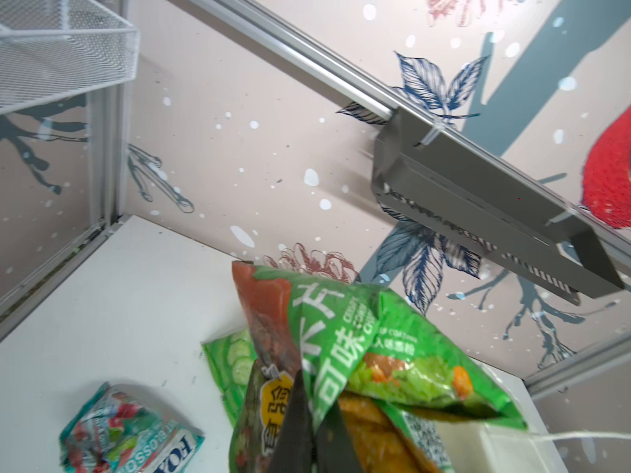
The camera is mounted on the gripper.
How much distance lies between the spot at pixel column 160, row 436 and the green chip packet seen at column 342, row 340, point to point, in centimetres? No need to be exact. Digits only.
34
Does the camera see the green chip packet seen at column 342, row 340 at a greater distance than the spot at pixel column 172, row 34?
no
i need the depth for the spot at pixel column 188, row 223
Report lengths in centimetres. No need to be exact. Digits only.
58
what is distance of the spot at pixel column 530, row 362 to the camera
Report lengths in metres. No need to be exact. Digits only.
0.78
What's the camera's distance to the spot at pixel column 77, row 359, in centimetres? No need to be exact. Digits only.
36
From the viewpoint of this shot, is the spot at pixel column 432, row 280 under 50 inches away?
yes
